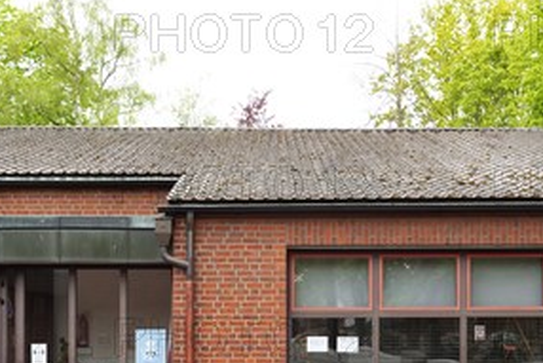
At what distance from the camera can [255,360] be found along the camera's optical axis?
488 inches

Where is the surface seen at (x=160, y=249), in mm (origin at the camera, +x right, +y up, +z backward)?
(-1519, -940, -12800)

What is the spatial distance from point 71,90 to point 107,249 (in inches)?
836

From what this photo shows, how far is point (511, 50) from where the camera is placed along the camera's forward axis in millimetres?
27484

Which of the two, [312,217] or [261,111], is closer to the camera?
[312,217]

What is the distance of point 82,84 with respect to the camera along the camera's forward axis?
33.3 meters

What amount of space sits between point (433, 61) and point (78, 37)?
1257cm

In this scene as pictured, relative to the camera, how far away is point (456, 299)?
12.5 meters

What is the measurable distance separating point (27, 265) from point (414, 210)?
5372 millimetres

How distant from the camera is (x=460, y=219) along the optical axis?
492 inches

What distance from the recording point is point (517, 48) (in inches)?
1035

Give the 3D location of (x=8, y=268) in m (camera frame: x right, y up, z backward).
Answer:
(-3.68, -1.23, -13.13)

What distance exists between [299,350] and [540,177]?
4279mm

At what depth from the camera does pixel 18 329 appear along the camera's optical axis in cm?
1304

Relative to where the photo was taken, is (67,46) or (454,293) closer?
(454,293)

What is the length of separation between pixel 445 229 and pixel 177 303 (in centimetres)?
374

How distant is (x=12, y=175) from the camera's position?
1393cm

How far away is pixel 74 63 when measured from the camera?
3325 centimetres

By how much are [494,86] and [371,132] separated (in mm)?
12708

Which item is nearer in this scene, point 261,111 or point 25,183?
point 25,183

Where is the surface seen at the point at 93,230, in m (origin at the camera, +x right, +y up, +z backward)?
(-2.44, -0.68, -12.88)
